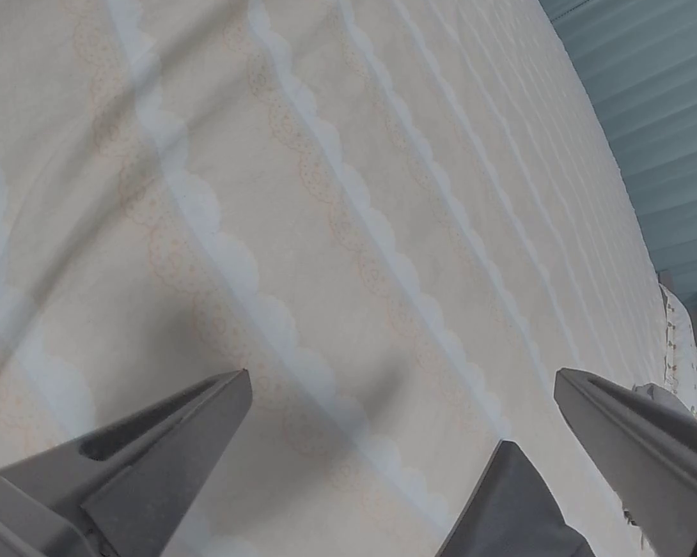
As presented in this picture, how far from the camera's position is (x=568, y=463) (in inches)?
10.96

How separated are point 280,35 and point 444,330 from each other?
19.9 cm

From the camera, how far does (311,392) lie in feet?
0.477

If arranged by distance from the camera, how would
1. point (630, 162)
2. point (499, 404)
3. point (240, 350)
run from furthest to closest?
point (630, 162), point (499, 404), point (240, 350)

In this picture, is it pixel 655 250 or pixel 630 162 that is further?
pixel 655 250

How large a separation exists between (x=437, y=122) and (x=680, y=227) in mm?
1650

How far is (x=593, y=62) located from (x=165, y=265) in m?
1.602

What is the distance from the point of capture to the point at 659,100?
842 millimetres

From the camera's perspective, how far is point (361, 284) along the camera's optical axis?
0.554 ft

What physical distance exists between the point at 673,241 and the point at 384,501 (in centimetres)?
178.4

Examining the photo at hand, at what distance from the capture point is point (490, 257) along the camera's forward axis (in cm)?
24.3

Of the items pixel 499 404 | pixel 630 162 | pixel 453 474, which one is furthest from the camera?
pixel 630 162

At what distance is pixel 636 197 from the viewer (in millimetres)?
1125

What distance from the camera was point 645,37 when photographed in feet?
2.427

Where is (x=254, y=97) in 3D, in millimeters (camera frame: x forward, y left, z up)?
(144, 48, 85)

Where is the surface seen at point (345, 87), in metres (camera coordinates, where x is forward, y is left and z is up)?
(0.180, 0.005, 0.114)

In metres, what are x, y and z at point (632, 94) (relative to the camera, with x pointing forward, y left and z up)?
(0.907, -1.155, 0.717)

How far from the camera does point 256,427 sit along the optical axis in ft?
0.424

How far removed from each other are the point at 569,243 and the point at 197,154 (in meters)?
0.417

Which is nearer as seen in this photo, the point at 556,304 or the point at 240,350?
the point at 240,350

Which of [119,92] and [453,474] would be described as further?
[453,474]

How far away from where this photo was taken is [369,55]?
0.642 feet

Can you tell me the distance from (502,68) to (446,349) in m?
0.371
